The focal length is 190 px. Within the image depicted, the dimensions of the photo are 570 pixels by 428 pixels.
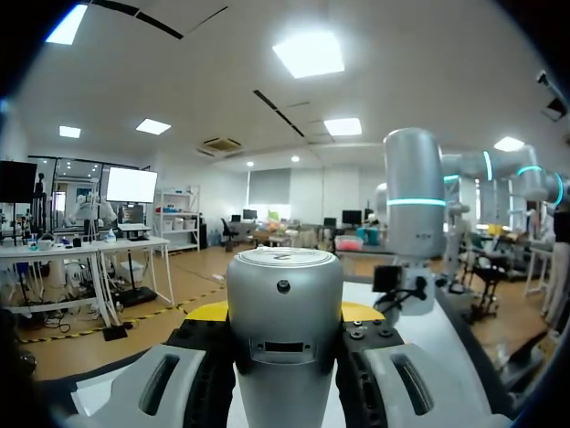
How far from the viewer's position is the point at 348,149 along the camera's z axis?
401.3cm

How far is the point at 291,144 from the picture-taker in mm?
4213

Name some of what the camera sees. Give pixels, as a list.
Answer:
- silver cylindrical probe (284, 341)

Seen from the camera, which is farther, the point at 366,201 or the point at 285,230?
the point at 366,201

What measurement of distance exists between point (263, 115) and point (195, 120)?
1.215m

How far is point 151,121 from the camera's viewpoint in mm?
2507

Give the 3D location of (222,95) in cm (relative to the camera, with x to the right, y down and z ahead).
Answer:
(-86.7, -164.0, 221.6)

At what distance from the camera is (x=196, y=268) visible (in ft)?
10.466

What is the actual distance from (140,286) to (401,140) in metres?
2.950

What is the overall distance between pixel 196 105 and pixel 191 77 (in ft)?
2.307

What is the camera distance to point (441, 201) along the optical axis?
0.682ft

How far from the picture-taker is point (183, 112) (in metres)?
2.521

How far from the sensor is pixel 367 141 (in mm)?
3630

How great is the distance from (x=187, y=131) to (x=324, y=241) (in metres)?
4.090

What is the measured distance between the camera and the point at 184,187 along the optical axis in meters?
4.701

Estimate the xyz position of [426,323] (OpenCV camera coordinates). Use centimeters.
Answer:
(37.6, 28.8, 35.1)

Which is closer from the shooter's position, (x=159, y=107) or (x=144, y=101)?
(x=144, y=101)

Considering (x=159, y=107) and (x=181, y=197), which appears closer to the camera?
(x=159, y=107)
